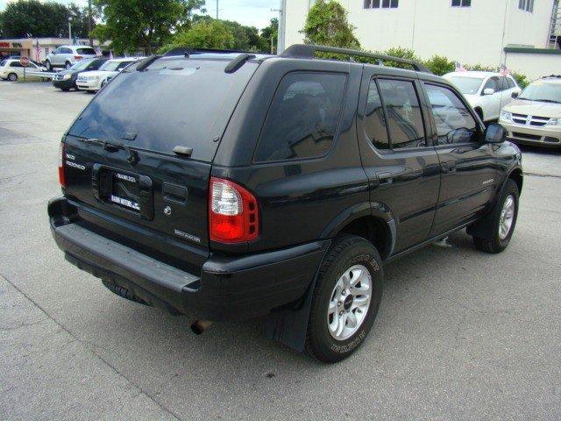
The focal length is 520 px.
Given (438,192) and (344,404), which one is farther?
(438,192)

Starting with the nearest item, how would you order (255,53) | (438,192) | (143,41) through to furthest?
(255,53), (438,192), (143,41)

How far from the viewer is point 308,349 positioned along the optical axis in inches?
125

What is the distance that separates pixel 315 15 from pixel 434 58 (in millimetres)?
8847

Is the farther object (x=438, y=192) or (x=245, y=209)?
(x=438, y=192)

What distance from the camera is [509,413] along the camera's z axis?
2.88 m

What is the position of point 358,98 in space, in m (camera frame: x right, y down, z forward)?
(0.50, -0.72, 3.37)

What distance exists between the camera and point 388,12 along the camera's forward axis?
1193 inches

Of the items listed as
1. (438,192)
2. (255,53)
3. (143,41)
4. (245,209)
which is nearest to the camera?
(245,209)

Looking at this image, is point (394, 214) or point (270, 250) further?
point (394, 214)

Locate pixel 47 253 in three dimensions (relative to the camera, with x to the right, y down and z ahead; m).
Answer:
(-2.24, 0.42, 5.05)

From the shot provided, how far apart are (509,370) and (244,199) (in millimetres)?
2027

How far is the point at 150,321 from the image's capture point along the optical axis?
3.79 metres

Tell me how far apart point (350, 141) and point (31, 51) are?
80.8 metres

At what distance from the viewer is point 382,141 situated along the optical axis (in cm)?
356

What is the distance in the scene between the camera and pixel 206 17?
40.1m

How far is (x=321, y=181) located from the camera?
2.99 m

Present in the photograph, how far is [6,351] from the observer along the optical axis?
3.34 metres

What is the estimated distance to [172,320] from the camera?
149 inches

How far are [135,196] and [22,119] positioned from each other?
14229 millimetres

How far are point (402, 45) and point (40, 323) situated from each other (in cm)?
2945

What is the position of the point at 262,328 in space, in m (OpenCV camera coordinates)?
(-0.12, 0.76, 3.38)

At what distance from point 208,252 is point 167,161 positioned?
0.55 metres
